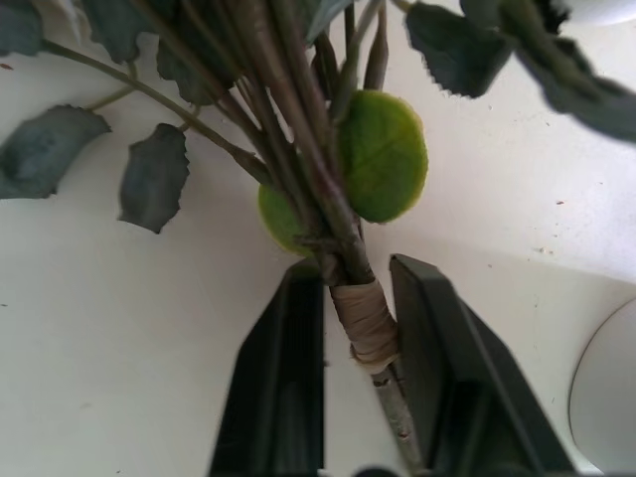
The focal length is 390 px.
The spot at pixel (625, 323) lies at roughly 6 inches from the camera.
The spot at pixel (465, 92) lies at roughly 3 inches from the camera.
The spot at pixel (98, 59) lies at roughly 4 inches from the camera.
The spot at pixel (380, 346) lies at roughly 4 inches from the camera.
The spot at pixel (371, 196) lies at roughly 3 inches from the camera.
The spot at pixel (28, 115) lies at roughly 4 inches from the camera.
